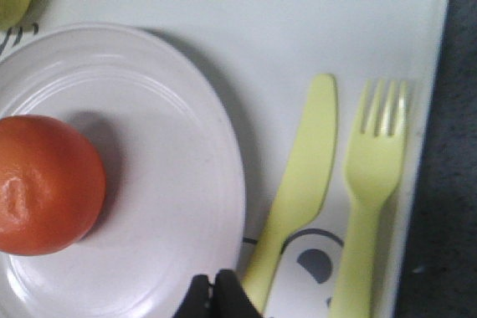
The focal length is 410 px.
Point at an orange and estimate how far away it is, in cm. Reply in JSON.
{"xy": [32, 192], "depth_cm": 18.7}
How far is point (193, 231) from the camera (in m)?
0.22
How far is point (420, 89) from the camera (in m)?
0.19
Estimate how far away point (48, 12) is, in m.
0.27
